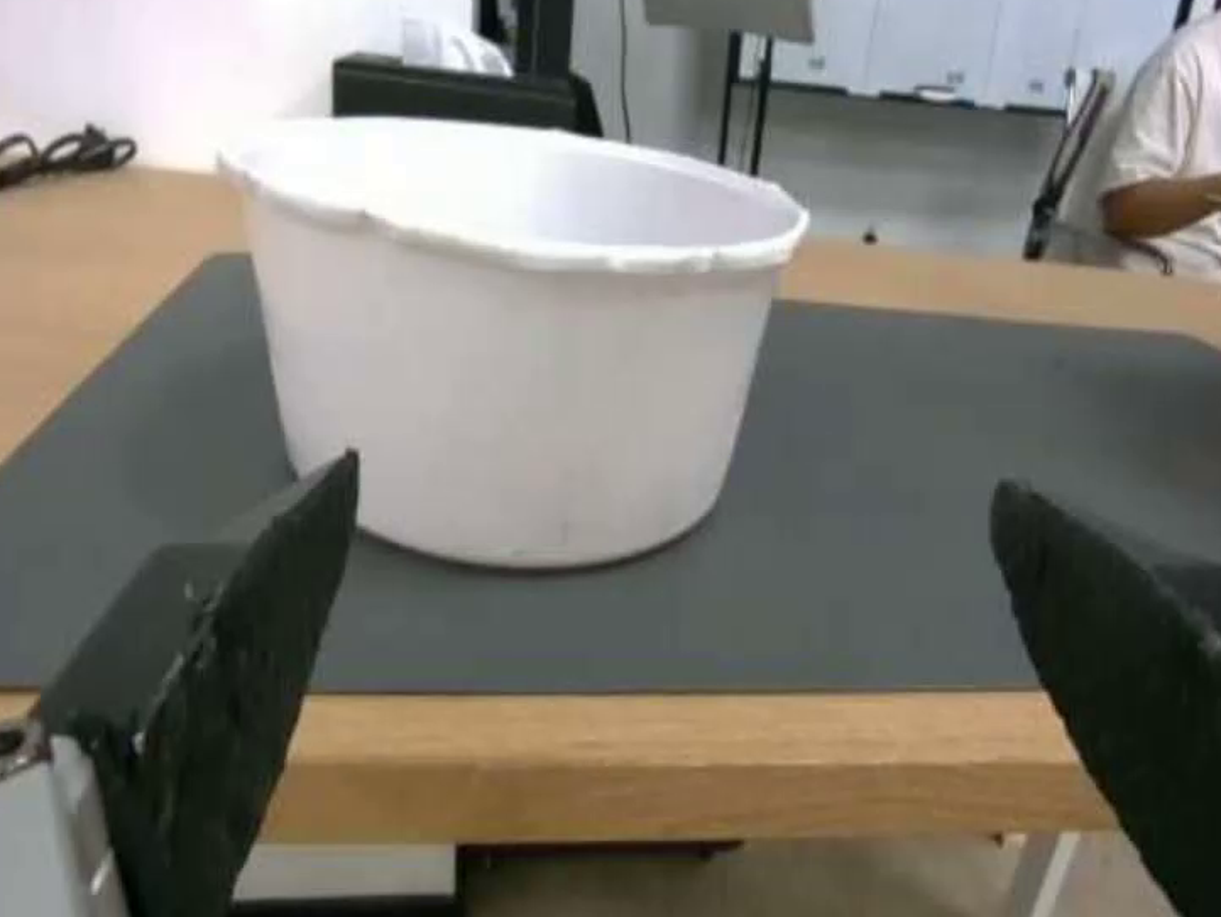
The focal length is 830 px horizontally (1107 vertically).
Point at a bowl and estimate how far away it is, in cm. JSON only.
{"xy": [518, 351], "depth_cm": 26.8}
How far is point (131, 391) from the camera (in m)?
0.39
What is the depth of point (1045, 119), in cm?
305.2
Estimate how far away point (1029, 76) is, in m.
2.97
